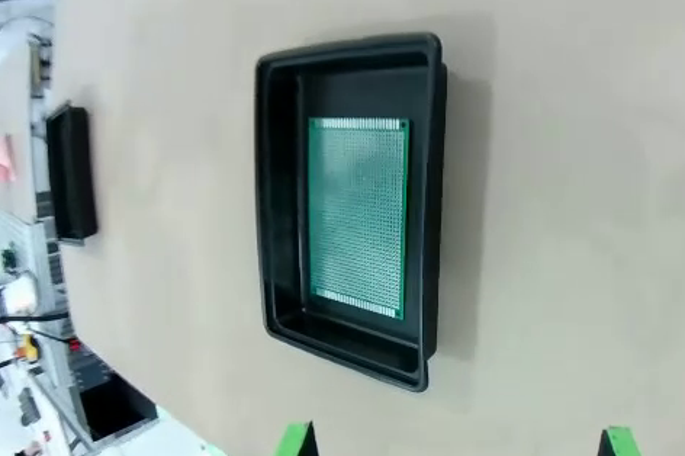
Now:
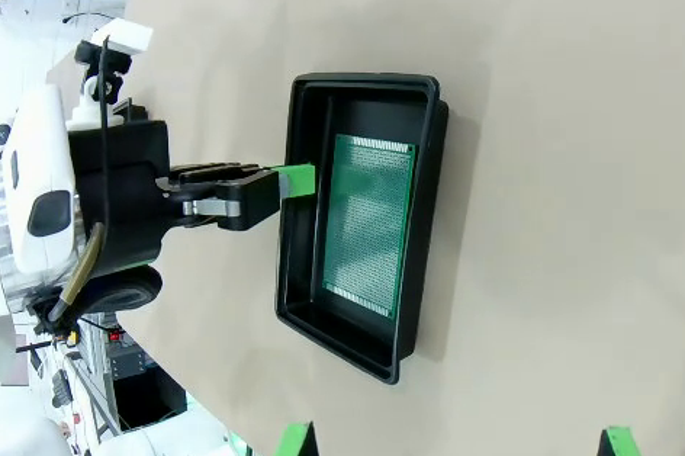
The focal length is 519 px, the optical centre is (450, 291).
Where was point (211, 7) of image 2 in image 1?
out of view
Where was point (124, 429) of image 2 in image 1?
[95, 440]
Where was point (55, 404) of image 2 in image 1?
[24, 423]
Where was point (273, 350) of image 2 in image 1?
[251, 360]
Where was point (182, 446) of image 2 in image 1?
out of view
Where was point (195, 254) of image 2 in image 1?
[153, 262]
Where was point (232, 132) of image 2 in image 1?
[184, 126]
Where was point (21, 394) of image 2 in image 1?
out of view
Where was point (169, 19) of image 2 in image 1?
[105, 11]
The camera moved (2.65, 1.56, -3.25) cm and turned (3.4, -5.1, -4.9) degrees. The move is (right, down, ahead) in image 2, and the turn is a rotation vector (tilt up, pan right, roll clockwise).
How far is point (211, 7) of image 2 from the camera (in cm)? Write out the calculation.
Same point in image 1: out of view, so can't triangulate
Depth ≈ 46.9 cm
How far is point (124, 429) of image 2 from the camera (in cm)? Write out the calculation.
Same point in image 1: (95, 440)
Lens distortion: too large to triangulate
Depth ≈ 239.0 cm
